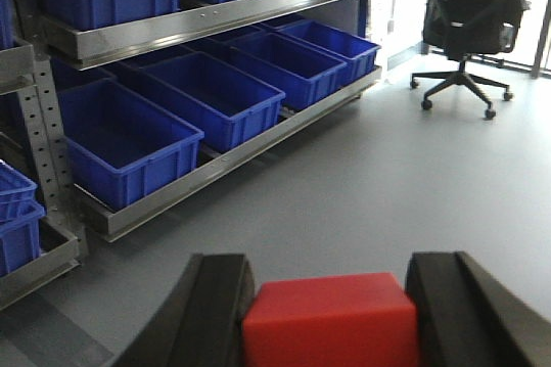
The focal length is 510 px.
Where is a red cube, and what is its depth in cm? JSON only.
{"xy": [330, 342], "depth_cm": 9.3}
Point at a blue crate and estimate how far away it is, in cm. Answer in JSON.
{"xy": [130, 146], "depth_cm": 180.5}
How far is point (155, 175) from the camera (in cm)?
156.8
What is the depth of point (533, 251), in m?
1.79
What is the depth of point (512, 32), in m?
2.81
